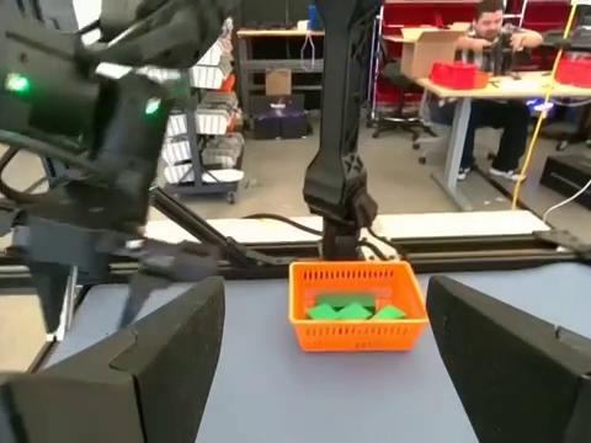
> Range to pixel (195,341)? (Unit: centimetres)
8.0 centimetres
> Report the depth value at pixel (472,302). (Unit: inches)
3.4 inches
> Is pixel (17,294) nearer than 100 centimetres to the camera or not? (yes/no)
yes
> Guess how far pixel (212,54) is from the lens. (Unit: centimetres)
243.4 centimetres
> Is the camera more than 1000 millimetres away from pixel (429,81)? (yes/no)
yes
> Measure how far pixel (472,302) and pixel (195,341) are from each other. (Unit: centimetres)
5.9 centimetres
